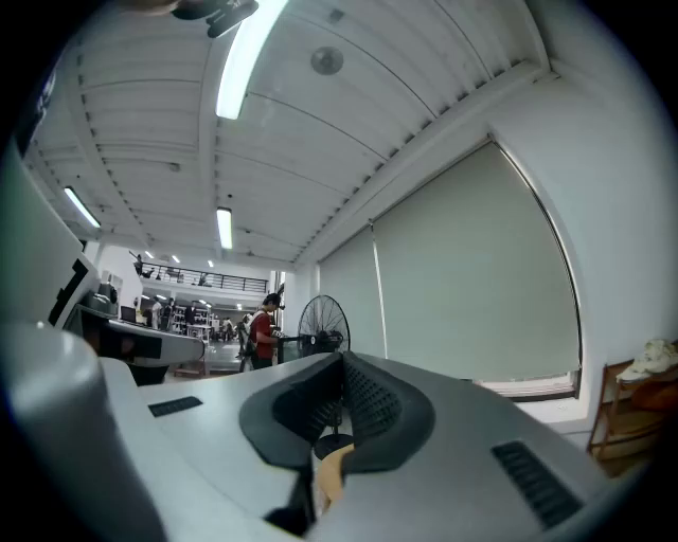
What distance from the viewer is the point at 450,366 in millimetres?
1255

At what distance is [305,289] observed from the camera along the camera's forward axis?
14.221 ft

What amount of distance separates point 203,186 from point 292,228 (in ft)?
6.335

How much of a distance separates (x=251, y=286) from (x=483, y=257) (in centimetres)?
670.2

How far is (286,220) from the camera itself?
125.42 inches

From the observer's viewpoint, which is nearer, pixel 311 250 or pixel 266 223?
pixel 266 223

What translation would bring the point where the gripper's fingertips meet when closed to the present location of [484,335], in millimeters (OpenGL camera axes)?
(1276, -518, -961)

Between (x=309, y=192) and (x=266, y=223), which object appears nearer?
(x=309, y=192)

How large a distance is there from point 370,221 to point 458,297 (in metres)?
1.830

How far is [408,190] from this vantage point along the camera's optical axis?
6.569ft

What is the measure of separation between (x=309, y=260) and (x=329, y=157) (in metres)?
2.864

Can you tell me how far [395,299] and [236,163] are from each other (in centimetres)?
291.7

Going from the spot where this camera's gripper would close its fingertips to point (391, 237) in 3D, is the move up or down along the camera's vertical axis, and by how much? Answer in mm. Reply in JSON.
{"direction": "up", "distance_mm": 524}

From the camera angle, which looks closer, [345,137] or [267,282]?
[345,137]

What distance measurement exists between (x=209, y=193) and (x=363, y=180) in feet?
8.083

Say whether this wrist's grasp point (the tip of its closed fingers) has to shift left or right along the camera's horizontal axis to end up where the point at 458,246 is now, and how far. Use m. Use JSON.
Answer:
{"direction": "right", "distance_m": 1.209}

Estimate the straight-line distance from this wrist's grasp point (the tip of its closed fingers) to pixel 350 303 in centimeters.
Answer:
280.2

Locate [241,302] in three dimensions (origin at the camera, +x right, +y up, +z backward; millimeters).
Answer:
(-3752, -1215, -5459)

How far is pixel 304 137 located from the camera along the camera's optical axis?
162.3 centimetres

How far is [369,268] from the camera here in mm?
2547

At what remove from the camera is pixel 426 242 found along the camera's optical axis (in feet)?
5.726

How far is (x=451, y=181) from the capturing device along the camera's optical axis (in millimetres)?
1504

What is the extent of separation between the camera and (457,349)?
1249mm

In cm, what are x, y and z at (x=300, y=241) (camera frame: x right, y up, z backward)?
(-102.7, 73.3, -403.7)

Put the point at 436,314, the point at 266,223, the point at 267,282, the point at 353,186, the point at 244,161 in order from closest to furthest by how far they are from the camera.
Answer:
the point at 436,314 → the point at 244,161 → the point at 353,186 → the point at 266,223 → the point at 267,282

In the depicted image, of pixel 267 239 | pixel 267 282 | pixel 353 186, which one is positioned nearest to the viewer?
pixel 353 186

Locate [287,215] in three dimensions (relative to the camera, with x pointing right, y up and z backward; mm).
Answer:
(-1047, 1096, -3024)
